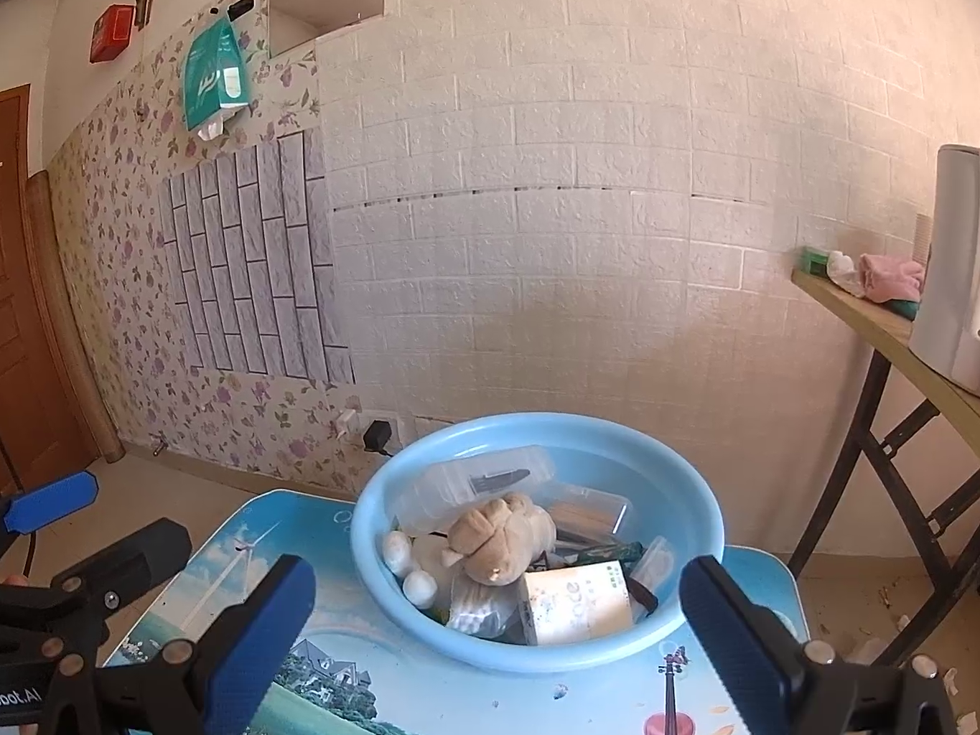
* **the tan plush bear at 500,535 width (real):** 4 cm.
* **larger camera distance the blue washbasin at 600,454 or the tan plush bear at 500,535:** The blue washbasin.
